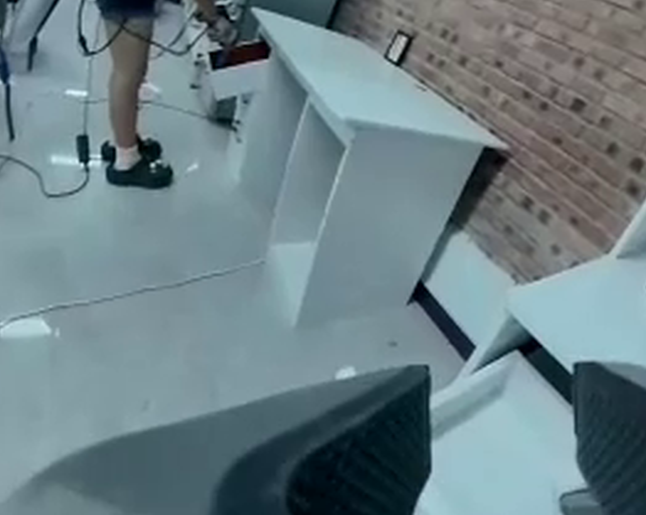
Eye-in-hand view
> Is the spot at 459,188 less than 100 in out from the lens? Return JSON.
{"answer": true}
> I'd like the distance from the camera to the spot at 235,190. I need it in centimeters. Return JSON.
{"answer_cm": 172.8}
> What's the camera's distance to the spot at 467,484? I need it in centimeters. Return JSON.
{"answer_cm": 42.6}
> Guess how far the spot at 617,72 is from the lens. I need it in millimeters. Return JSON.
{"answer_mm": 685}
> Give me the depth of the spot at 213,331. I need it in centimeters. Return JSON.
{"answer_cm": 117.8}
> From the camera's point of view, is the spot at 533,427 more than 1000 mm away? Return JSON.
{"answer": false}
